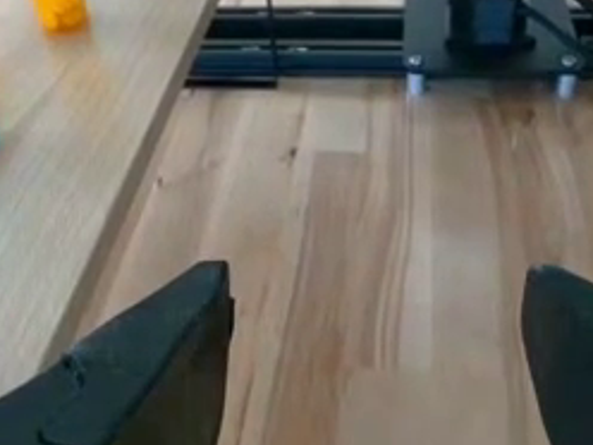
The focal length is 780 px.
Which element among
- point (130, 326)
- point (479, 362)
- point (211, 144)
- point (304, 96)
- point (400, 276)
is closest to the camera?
point (130, 326)

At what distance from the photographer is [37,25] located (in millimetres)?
370

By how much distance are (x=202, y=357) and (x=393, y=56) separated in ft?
1.640

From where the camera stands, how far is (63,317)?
0.236m

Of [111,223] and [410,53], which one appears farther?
[410,53]

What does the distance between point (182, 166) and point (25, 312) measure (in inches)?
11.27

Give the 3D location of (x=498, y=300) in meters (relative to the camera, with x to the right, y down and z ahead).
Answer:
(0.107, 0.041, 0.413)

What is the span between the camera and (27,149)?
29.8cm

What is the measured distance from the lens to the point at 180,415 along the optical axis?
8.0cm

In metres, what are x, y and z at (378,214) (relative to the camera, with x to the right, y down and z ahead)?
(0.050, -0.006, 0.468)

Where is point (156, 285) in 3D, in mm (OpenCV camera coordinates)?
(-78, 35, 441)

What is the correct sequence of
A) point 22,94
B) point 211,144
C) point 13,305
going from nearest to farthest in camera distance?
1. point 13,305
2. point 22,94
3. point 211,144

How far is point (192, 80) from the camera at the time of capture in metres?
0.587

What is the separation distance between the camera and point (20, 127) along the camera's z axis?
30.9 centimetres

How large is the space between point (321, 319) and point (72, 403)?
35.0 centimetres

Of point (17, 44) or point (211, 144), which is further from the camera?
point (211, 144)

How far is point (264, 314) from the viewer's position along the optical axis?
0.419 meters

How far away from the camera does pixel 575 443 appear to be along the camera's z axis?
0.091 metres

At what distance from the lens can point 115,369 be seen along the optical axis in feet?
0.243

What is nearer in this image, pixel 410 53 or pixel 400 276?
pixel 400 276

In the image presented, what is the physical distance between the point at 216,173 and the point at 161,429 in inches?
17.26

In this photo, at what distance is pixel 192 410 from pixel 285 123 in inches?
18.33

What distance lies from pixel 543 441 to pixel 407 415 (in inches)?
2.44
